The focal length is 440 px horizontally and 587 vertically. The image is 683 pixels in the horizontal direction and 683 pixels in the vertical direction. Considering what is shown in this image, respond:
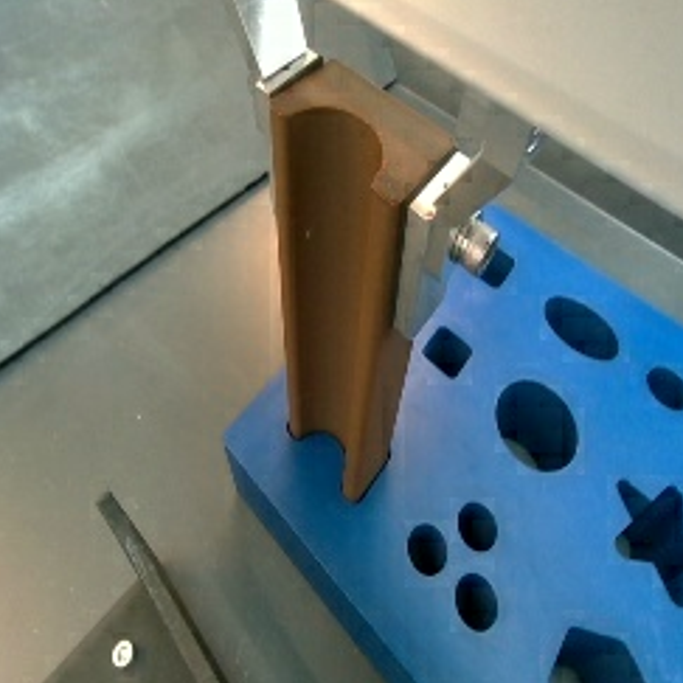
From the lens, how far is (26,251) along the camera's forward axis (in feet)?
1.04

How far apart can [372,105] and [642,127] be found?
69 mm

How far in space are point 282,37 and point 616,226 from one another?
1.243ft

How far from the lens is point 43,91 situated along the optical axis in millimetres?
325

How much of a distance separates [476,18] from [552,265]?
251mm

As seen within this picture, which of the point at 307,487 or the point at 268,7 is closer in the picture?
the point at 268,7

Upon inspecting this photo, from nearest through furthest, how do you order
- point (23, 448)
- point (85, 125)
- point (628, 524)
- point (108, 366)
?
point (628, 524), point (23, 448), point (108, 366), point (85, 125)

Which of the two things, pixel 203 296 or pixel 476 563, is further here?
pixel 203 296

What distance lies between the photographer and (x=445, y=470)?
226 mm

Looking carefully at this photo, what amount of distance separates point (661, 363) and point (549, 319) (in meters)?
0.06

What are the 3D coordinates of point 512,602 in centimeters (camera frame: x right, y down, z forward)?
(7.6, 8.7, 19.6)

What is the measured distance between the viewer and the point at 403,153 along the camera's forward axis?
4.32 inches

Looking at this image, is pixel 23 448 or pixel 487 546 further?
pixel 23 448

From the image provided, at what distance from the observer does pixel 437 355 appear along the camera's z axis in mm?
281

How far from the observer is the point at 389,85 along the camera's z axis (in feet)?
1.64

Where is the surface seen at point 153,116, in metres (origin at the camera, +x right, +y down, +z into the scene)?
(-0.159, -0.143, 0.364)

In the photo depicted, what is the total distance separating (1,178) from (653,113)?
1.278ft

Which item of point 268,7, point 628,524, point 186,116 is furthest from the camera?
point 186,116

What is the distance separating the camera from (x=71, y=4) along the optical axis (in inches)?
13.16

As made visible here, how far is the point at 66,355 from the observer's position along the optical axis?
1.036ft

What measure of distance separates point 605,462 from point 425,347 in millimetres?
104

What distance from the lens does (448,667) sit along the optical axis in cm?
18.4

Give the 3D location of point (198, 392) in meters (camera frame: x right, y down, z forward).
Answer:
(-0.100, 0.027, 0.304)
